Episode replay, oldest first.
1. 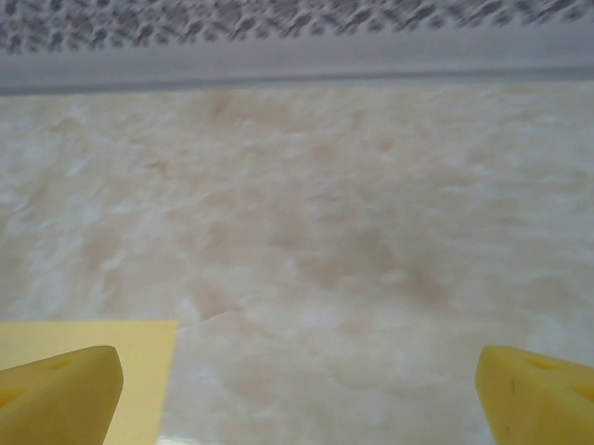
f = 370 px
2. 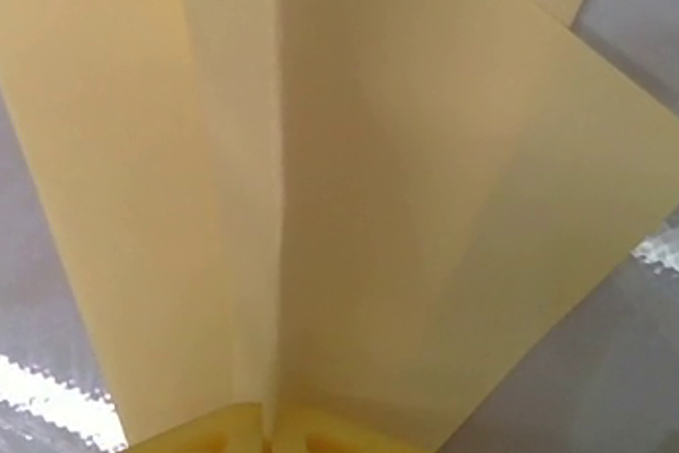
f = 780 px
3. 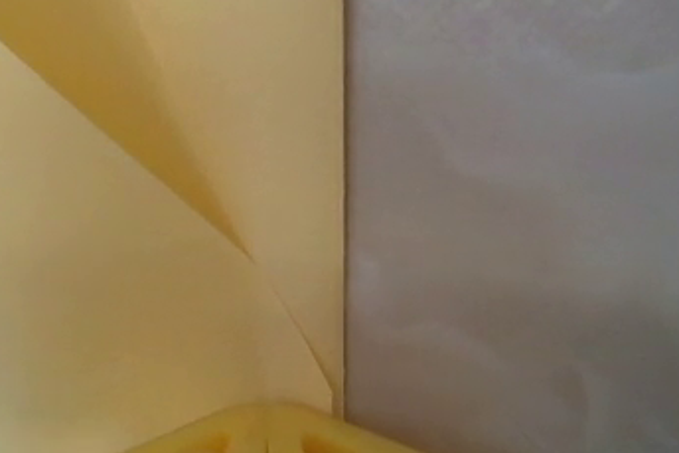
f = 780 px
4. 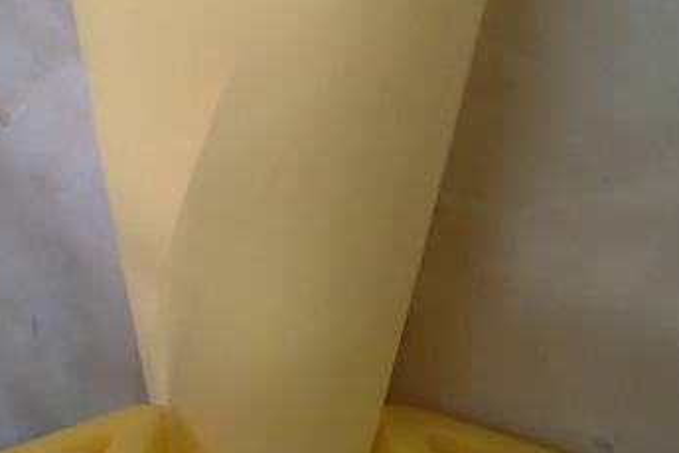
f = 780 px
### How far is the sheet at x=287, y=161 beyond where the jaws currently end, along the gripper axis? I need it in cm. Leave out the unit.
0.7

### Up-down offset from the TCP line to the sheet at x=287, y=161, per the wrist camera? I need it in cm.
up by 3.4

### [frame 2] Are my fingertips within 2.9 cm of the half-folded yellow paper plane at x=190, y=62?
no

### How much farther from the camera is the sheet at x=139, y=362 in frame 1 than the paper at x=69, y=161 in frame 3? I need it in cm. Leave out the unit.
17.5

